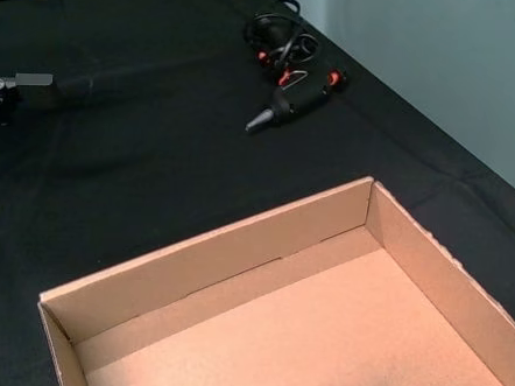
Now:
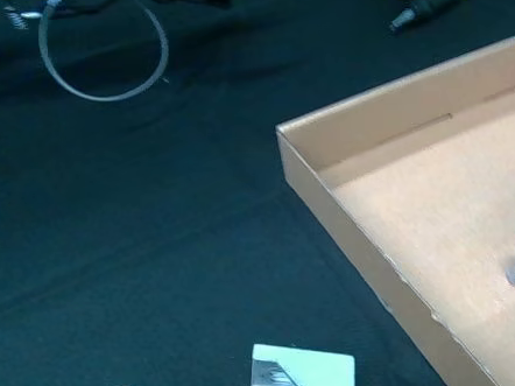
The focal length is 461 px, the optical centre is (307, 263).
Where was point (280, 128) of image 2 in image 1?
[42, 298]
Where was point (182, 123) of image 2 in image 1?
out of view
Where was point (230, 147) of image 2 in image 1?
[13, 282]
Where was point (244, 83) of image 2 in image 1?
[61, 185]
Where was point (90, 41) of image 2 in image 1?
out of view
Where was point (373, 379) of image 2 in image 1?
out of view
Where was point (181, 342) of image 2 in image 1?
out of view
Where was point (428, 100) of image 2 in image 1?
[246, 249]
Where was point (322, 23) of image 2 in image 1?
[176, 109]
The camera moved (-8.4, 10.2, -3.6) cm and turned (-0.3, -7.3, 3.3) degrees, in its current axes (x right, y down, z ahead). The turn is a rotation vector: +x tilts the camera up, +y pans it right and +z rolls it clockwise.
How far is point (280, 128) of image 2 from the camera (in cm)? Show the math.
Match in image 1: (42, 298)
Lens distortion: small
Without the rotation = (42, 298) rotated by (0.3, 7.3, -3.3) degrees = (117, 306)
Shift in y = 306 - 128 = 178 px
Pixels from centre = 306 - 263 = 43 px
Depth = (focal length * move down - pixels from centre * move ahead) / shift = (461 * 10.2 - 43 * (-3.6)) / 178 = (4702.2 - (-154.8)) / 178 = 4857 / 178 = 27.3 cm
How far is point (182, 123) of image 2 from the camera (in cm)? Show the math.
Match in image 1: out of view, so can't triangulate
Depth: about 35.5 cm
